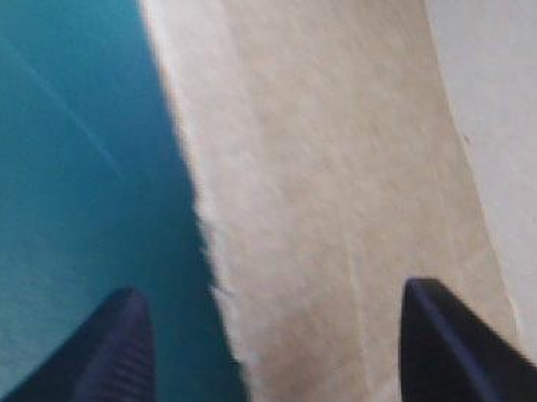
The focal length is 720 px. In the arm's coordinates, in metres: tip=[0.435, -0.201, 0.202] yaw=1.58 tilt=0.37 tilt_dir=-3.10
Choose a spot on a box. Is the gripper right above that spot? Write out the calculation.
Box: at (536, 157)
Where the gripper would land: (279, 307)
Error right in the picture ≈ 0.085 m
Error up in the picture ≈ 0.027 m
Picture right, in the arm's axes = (cos(yaw), sin(yaw)) = (cos(1.58), sin(1.58)) = (-0.009, 1.000)
Picture up, in the arm's axes = (-sin(yaw), cos(yaw)) = (-1.000, -0.009)
Move = error right · picture right + error up · picture up = 0.085 · (-0.009, 1.000) + 0.027 · (-1.000, -0.009) = (-0.028, 0.085) m
Target = tip + move = (0.435, -0.201) + (-0.028, 0.085) = (0.407, -0.116) m
Distance to move = √((-0.028)² + 0.085²) = 0.089 m
Lined up (within 0.02 m)? 0.089 ≥ 0.02, so no
